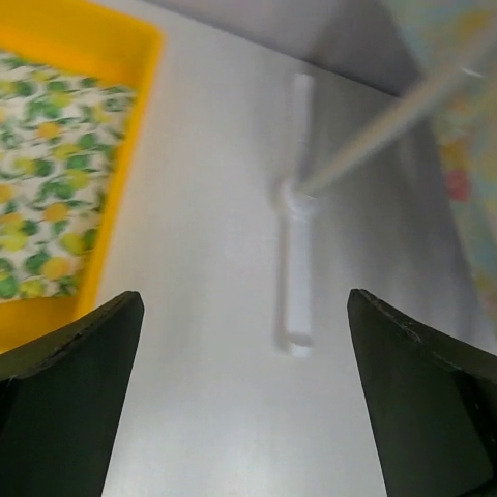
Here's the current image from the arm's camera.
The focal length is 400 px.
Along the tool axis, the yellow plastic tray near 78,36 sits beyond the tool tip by 15 inches.
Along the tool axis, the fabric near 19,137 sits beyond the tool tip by 10 inches.
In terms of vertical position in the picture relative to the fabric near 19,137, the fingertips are further down.
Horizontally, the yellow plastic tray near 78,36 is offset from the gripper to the left.
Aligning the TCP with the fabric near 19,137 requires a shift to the left.
